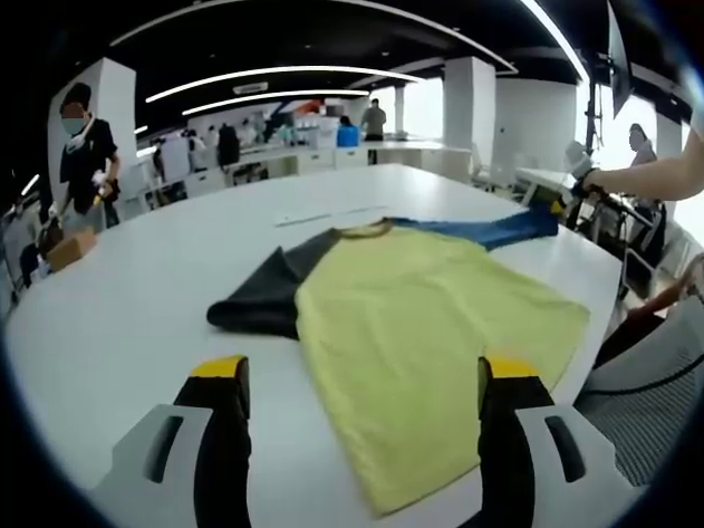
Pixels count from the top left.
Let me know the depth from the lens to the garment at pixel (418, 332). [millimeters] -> It's roughly 240 millimeters from the lens.
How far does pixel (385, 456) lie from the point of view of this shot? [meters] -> 0.134 meters, roughly.
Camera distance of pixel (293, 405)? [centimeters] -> It's 17.8 centimeters away.
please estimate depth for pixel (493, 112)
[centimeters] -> The camera is 308.8 centimeters from pixel (493, 112).
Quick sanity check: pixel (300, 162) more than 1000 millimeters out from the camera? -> Yes
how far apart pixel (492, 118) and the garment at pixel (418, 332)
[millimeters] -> Straight line: 4683 millimeters.
